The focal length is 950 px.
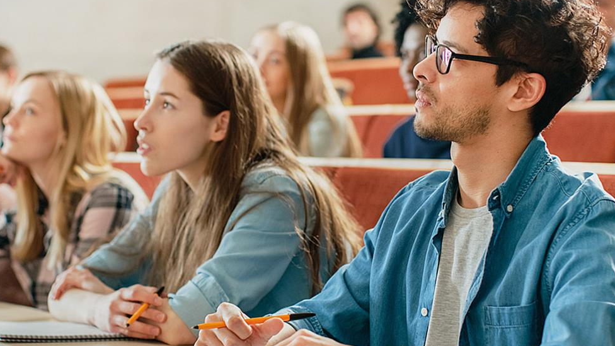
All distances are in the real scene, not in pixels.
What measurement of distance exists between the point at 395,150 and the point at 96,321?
159 cm

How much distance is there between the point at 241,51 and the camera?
1984mm

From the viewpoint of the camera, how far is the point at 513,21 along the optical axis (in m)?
1.36

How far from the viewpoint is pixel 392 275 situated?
4.85ft

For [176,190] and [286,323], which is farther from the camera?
[176,190]

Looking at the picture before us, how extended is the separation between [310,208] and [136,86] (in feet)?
14.1

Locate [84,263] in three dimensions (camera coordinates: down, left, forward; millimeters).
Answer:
(195, 479, 2039)

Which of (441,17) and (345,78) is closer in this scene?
(441,17)

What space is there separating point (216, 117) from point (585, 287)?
0.99 meters

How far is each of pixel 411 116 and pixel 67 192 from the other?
4.33 ft

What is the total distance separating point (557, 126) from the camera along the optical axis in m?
2.68

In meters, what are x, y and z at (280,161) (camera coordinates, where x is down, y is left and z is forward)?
(-0.02, 0.06, 1.96)

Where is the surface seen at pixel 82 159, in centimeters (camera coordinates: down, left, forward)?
(-3, 57, 242)

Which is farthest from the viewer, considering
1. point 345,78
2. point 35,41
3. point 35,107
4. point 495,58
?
point 35,41

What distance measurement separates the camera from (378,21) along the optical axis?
22.1 ft

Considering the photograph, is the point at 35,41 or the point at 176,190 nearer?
the point at 176,190

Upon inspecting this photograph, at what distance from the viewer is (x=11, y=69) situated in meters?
4.30

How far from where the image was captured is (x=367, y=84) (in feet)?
15.7

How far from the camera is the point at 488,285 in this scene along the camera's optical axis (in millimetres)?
1321

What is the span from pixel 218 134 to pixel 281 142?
146 mm

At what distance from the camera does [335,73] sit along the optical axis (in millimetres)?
5052

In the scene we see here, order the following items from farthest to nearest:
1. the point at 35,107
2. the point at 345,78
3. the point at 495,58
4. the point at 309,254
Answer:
the point at 345,78
the point at 35,107
the point at 309,254
the point at 495,58

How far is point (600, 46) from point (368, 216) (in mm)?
744
